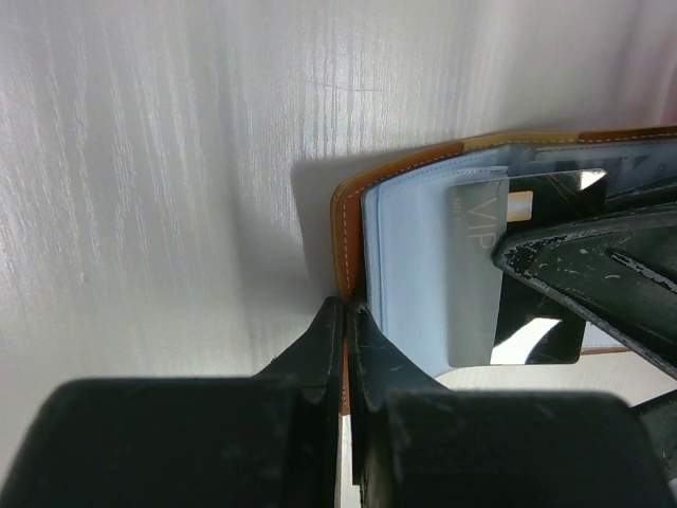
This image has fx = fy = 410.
point (310, 144) camera range: 12.1 centimetres
deeper object, the grey VIP card near (476, 286) vs point (267, 167): the grey VIP card near (476, 286)
the soft-looking card holder near (413, 254) range from camera: 13.9 centimetres
sensor-to-point (554, 358) distance: 17.1 centimetres
